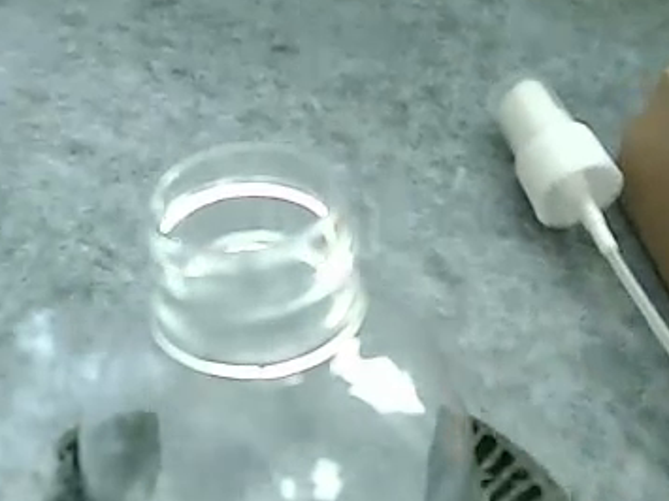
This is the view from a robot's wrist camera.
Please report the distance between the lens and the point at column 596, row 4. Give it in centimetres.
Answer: Estimated at 29.4 centimetres.
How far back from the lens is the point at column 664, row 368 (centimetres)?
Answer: Depth: 21.5 centimetres.
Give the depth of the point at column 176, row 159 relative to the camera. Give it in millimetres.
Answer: Around 230 millimetres.
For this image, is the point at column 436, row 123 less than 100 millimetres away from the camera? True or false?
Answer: false
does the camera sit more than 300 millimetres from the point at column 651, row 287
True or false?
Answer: false
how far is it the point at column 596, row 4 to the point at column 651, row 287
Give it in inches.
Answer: About 4.4 inches.
